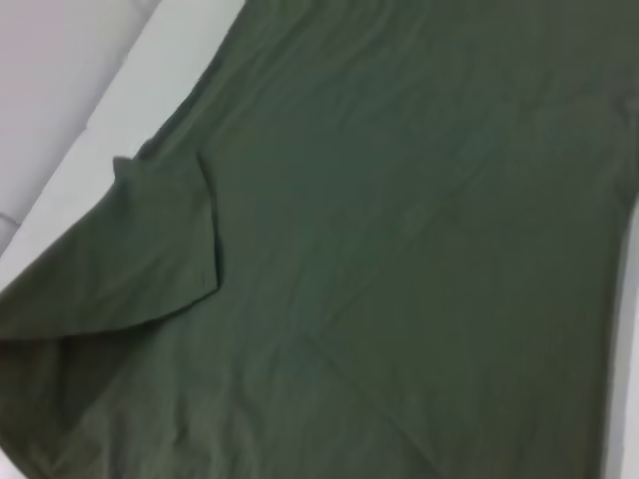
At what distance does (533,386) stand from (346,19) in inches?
15.74

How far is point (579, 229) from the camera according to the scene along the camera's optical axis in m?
0.29

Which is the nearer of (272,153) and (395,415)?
(395,415)

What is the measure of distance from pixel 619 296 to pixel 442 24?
268 mm

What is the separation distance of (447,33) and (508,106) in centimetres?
10.9

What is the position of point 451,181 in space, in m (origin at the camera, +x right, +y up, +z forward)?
(0.076, 0.036, 0.363)

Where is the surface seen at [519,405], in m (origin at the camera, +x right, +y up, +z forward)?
(0.085, -0.072, 0.267)

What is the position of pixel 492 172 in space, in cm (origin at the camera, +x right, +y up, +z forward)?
(9.5, 4.0, 34.6)

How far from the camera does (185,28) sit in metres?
0.84

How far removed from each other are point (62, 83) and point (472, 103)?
72.7cm

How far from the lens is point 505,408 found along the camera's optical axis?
270 millimetres

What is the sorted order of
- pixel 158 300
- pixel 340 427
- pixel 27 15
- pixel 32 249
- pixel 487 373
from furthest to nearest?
pixel 27 15
pixel 32 249
pixel 158 300
pixel 340 427
pixel 487 373

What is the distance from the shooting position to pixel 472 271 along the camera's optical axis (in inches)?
12.53

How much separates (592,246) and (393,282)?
10.9 cm

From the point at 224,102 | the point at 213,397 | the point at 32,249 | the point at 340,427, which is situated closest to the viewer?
the point at 340,427

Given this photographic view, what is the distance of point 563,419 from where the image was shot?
25.4 cm

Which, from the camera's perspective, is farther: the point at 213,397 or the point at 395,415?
the point at 213,397

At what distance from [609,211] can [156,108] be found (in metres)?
0.60

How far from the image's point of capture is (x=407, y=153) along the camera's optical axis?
40.2cm

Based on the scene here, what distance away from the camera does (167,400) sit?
1.402 feet

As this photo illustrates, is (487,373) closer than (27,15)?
Yes

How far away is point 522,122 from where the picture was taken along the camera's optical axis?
35.1 centimetres

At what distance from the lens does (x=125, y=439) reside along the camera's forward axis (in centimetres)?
43.4
